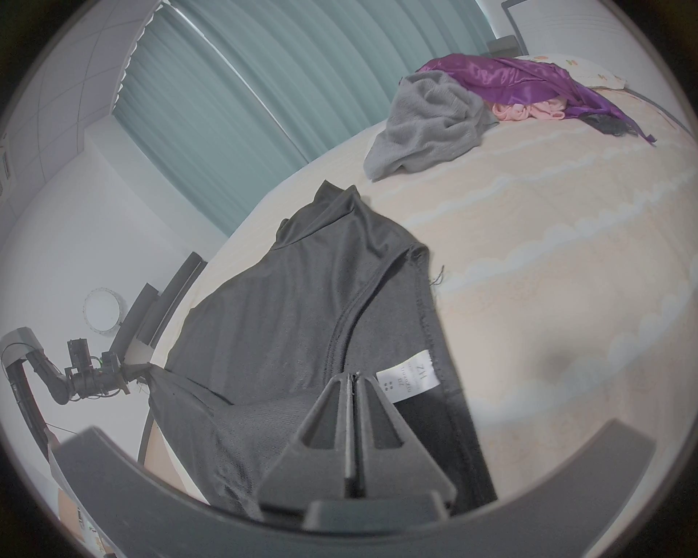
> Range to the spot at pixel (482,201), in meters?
0.132 m
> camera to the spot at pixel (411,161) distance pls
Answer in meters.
0.216 m
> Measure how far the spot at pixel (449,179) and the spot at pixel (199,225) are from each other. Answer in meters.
2.815 m
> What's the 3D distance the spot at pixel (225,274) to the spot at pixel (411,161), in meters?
0.485 m
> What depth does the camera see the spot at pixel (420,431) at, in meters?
0.072 m
